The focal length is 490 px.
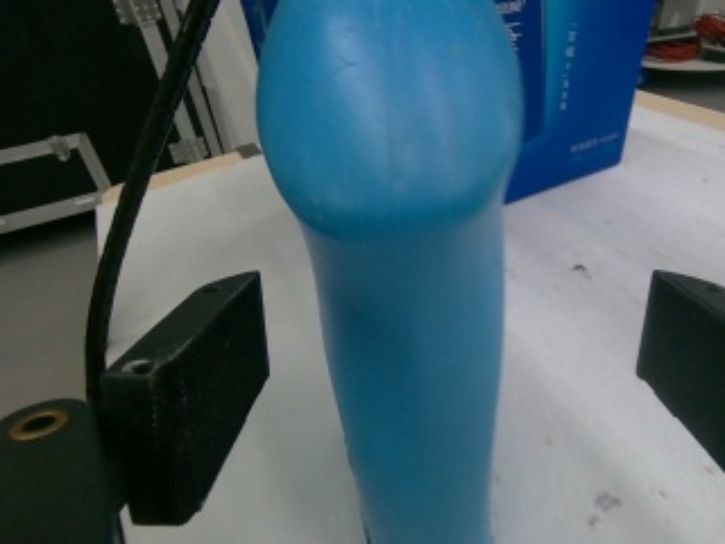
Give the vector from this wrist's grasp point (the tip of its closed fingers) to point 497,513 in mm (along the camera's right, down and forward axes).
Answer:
(30, 81, 63)

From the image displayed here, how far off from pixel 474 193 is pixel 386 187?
0.58 inches

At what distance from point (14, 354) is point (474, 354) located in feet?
4.86

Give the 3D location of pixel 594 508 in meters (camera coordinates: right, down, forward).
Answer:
(0.083, 0.085, 0.169)

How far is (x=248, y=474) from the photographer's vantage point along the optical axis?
0.20m

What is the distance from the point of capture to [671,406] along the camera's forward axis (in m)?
0.09

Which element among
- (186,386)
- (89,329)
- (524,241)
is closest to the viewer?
(186,386)

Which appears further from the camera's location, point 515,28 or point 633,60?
point 633,60

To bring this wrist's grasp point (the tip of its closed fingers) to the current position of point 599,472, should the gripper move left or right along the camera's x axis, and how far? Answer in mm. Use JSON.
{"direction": "right", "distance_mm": 71}

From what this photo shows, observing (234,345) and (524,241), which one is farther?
(524,241)

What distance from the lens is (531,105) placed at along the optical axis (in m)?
0.31

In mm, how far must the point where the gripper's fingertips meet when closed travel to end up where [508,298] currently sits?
167

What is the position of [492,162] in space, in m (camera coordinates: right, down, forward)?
(0.021, -0.018, 0.078)

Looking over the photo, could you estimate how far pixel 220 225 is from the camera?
377 mm

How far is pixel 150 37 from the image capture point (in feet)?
4.77

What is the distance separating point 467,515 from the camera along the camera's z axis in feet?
0.42

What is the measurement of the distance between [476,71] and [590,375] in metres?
0.18

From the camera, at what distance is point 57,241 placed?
1.74m

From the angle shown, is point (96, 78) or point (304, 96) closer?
point (304, 96)

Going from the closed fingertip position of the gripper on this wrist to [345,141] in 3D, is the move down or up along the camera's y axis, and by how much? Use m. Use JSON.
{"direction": "up", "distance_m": 0.026}

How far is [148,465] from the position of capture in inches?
2.75

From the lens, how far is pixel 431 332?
9.5 cm

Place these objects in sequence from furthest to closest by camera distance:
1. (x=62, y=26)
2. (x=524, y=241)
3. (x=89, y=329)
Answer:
1. (x=62, y=26)
2. (x=524, y=241)
3. (x=89, y=329)

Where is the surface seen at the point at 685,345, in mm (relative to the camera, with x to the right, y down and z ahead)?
(57, 13, 82)

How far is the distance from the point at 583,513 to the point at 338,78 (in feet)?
0.56

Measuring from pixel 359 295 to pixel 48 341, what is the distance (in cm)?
146.1

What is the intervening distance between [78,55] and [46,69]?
0.09 metres
